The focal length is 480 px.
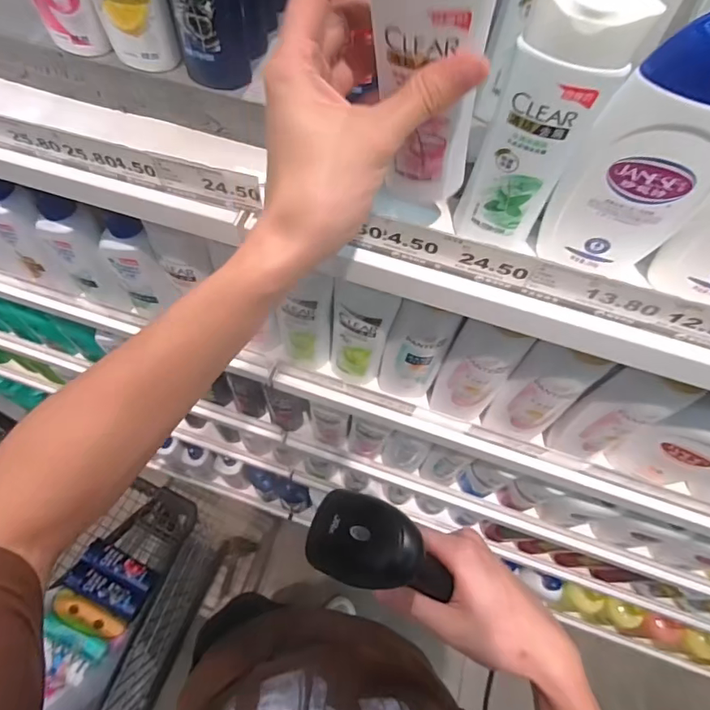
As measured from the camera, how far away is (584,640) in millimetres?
1512

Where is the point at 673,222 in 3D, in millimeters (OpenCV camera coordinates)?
(194, -83, 296)

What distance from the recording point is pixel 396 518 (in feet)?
1.211

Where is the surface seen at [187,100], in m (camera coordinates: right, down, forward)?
(-0.140, -0.213, 0.369)

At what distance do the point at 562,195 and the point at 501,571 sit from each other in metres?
0.284

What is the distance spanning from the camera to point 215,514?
4.874 ft

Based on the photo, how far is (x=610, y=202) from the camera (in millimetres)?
290

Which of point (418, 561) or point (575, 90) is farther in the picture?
point (418, 561)

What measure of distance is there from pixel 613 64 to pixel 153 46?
317 millimetres

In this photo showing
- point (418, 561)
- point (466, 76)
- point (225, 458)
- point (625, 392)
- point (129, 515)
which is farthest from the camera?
point (225, 458)

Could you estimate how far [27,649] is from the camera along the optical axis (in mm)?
254

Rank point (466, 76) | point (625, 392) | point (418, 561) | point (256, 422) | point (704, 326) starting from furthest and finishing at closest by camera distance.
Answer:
point (256, 422), point (625, 392), point (418, 561), point (704, 326), point (466, 76)

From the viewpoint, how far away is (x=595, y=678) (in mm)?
1491

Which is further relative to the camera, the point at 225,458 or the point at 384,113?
the point at 225,458

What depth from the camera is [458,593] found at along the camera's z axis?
0.385 meters

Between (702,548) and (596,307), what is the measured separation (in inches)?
22.84

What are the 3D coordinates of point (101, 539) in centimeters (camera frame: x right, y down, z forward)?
(-56.0, 39.7, 106.6)

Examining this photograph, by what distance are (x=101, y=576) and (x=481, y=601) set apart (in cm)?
92.3

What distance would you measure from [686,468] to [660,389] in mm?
158

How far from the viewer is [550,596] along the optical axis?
3.945 ft

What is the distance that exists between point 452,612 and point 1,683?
282 millimetres

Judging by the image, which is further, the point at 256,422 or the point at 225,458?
the point at 225,458

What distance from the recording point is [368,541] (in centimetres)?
37.0
